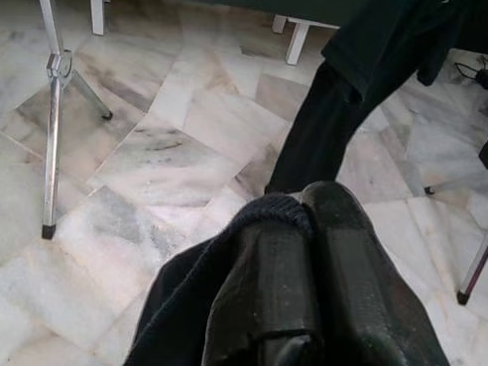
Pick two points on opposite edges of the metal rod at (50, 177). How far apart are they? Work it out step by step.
Actual span ≈ 33.9 cm
Endpoints: (47, 238), (57, 77)
Span in the image = √((57 - 47)² + (238 - 77)²) = 161 px
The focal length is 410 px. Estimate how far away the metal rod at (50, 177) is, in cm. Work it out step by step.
Depth = focal length × actual span / span in the image = 410 × 33.9 / 161 = 86.3 cm
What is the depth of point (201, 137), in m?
1.199
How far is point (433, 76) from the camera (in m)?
0.905
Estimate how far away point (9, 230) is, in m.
0.882
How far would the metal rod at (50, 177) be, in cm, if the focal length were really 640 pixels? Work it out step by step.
Depth = focal length × actual span / span in the image = 640 × 33.9 / 161 = 134.8 cm
